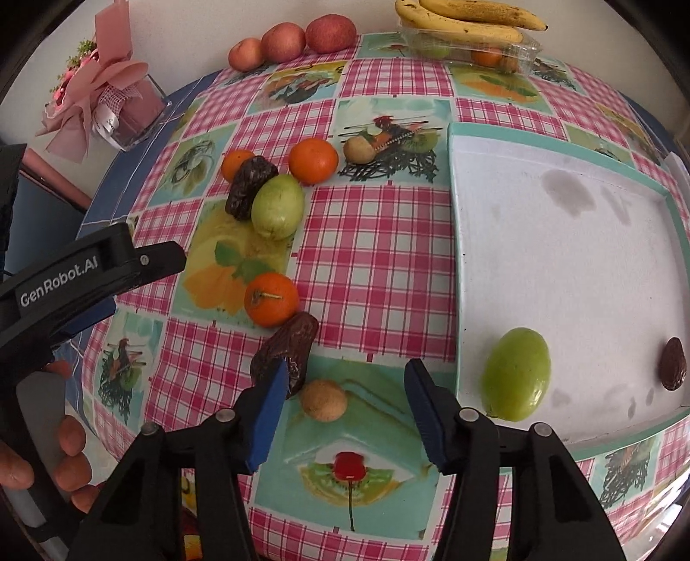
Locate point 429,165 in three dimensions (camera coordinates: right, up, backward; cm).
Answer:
(6.9, 10.5, -18.5)

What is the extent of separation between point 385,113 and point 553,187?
0.552 feet

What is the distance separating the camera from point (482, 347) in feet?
0.467

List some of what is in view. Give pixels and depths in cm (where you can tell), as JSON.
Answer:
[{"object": "small round tan fruit", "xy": [323, 399], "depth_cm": 13.8}, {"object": "checked tablecloth", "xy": [380, 260], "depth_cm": 17.4}, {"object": "orange", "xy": [270, 298], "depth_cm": 15.2}, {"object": "green fruit", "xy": [277, 206], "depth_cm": 16.6}, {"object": "wrinkled dark date", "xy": [287, 347], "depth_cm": 14.6}, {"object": "teal-rimmed white tray", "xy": [461, 241]}]

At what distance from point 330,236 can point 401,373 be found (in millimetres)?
106

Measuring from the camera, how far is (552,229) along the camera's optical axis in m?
0.147

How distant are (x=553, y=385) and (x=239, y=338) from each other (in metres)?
0.221

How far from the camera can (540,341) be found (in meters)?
0.110

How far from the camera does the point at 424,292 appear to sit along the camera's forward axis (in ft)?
0.530

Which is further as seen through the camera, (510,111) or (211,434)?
(510,111)

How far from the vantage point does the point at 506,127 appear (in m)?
0.145

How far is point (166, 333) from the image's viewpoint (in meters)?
0.201

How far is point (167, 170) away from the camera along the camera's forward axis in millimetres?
275

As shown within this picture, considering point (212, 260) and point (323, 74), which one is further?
point (323, 74)

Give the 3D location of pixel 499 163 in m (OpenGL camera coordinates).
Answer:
(0.127, 0.109, -0.169)

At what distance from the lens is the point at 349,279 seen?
0.576ft

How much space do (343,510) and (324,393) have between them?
0.083 m
